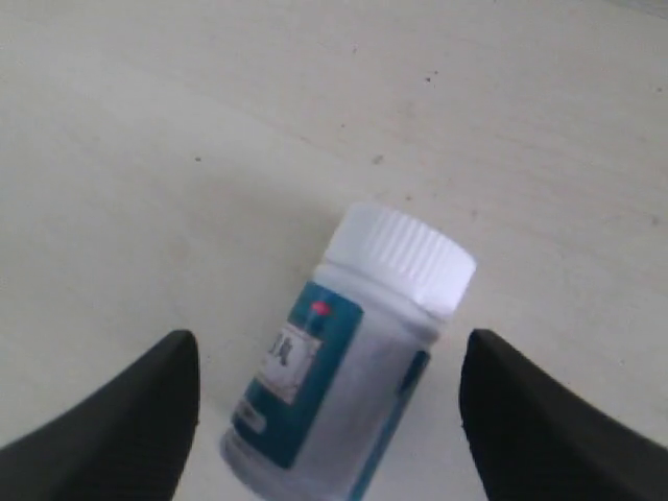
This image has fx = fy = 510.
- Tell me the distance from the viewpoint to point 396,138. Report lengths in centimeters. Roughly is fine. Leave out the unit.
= 18
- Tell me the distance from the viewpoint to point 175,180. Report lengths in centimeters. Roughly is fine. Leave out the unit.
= 19
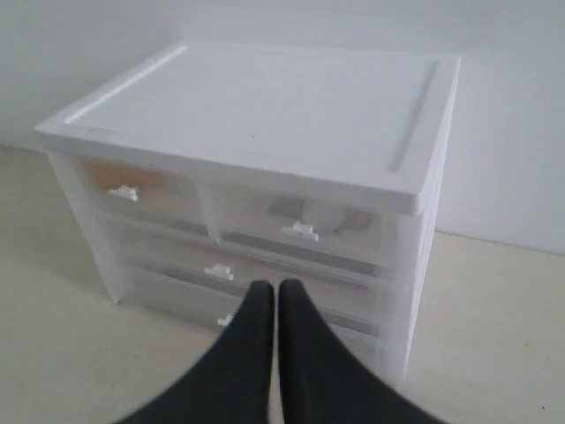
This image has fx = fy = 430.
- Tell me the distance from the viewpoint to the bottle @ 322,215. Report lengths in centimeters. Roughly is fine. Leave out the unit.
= 35
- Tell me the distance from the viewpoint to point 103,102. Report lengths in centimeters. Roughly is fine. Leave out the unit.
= 46
